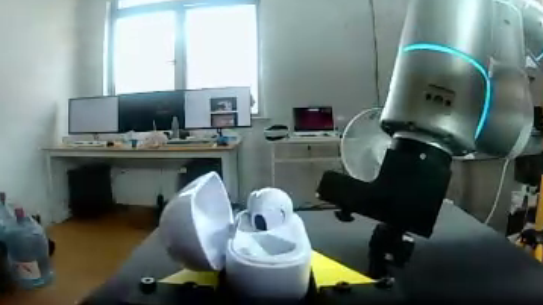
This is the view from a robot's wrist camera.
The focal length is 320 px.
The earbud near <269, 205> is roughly 16 mm across.
